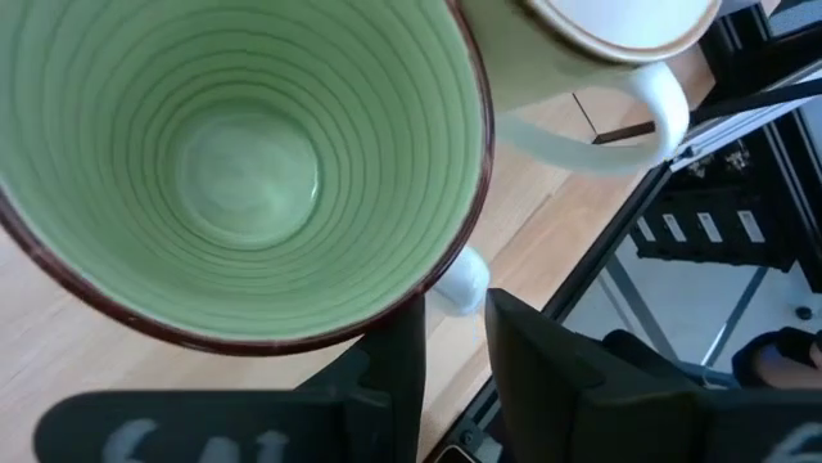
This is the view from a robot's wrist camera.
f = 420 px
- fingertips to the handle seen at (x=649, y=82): right 5.8 centimetres; up 5.6 centimetres; forward 3.1 centimetres
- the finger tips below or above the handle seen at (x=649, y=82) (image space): below
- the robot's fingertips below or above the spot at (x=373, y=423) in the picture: above
